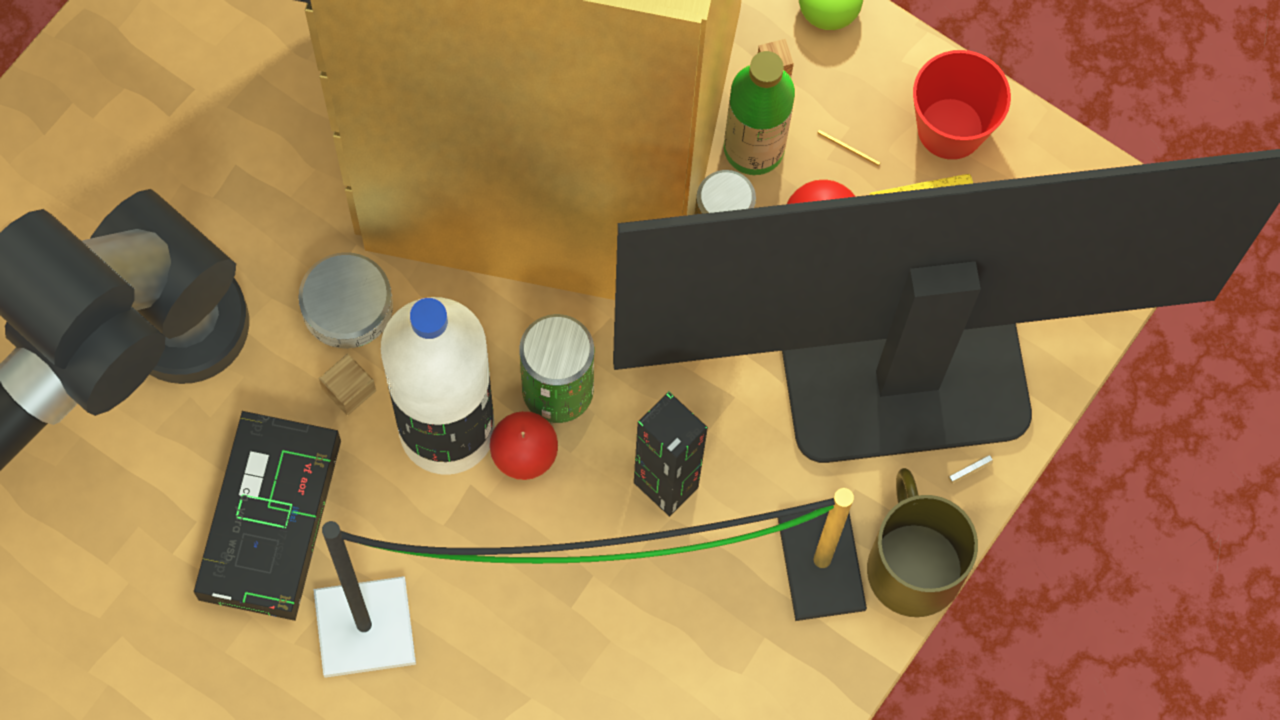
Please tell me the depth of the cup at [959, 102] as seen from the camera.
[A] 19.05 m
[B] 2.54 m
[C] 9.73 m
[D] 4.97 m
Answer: [B] 2.54 m
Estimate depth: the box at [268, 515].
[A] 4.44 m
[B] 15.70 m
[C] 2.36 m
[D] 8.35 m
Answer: [C] 2.36 m
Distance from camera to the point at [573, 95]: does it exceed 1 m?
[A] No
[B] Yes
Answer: [B] Yes
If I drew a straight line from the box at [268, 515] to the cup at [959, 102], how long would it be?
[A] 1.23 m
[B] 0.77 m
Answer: [B] 0.77 m
